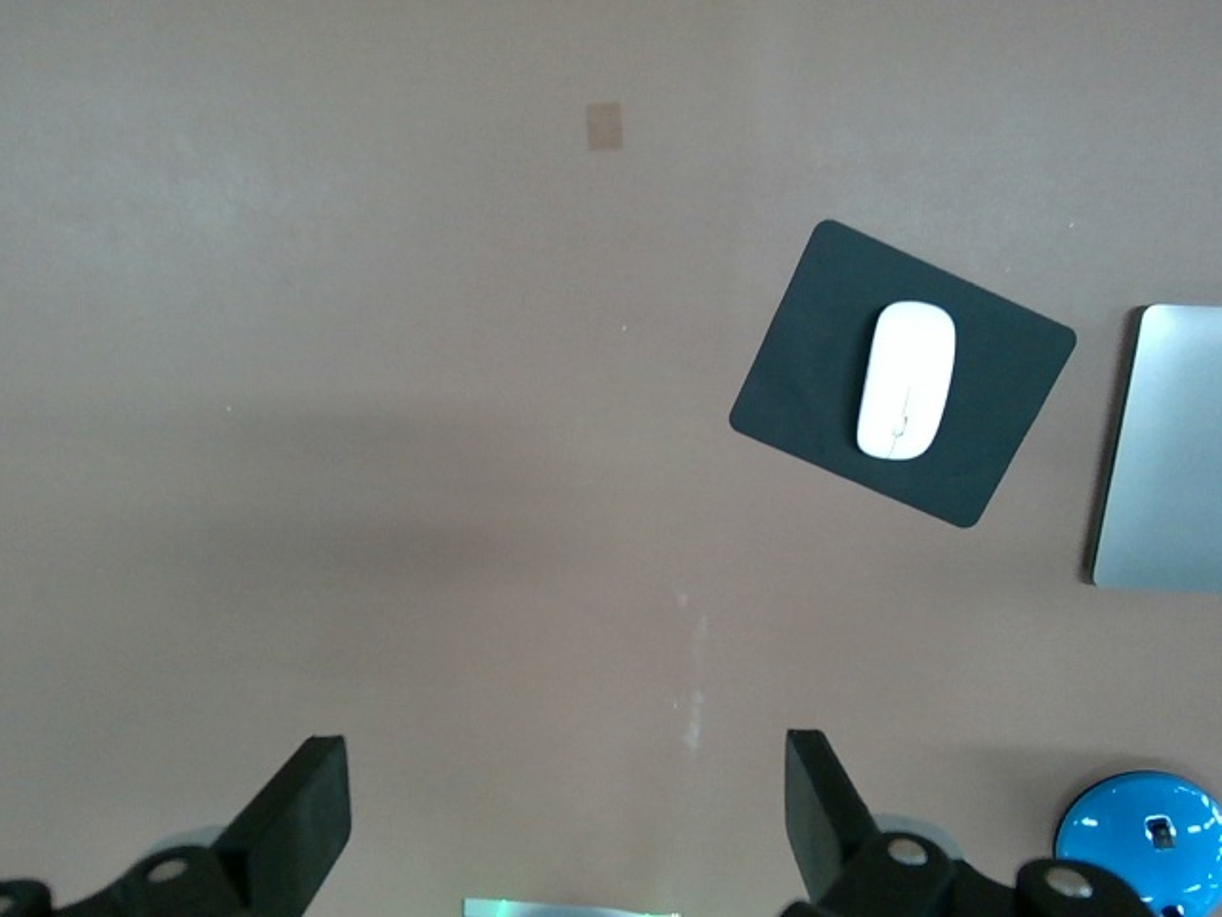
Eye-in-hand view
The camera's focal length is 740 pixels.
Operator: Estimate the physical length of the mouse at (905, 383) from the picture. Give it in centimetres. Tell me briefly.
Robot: A ruler laid along the mouse at (905, 383) would read about 11.3 centimeters.
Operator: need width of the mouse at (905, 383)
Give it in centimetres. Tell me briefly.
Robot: In reality, the mouse at (905, 383) is 6.2 centimeters wide.
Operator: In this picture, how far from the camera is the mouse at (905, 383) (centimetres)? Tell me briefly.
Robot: Relative to the camera, the mouse at (905, 383) sits at a depth of 52.8 centimeters.
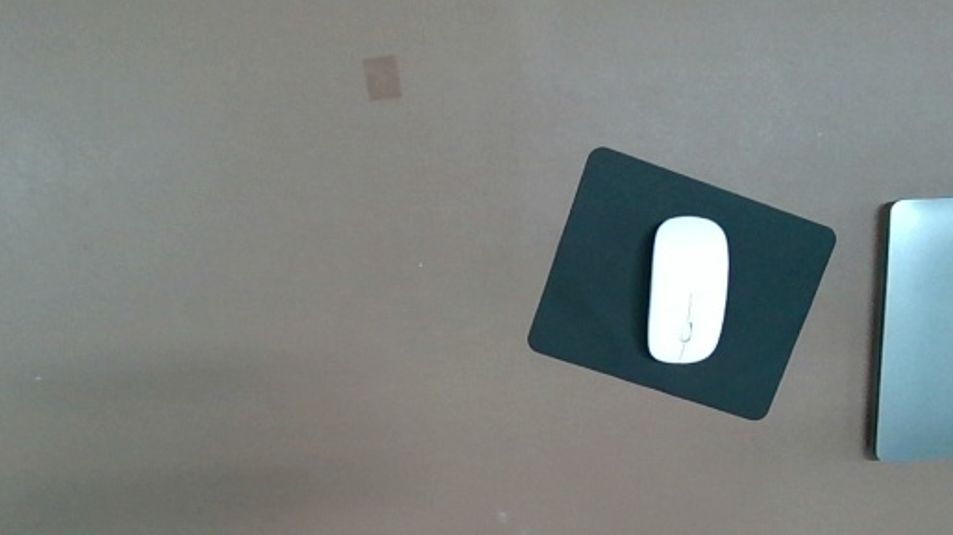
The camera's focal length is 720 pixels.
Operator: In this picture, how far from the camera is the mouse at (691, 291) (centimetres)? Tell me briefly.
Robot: Relative to the camera, the mouse at (691, 291) sits at a depth of 55.0 centimeters.
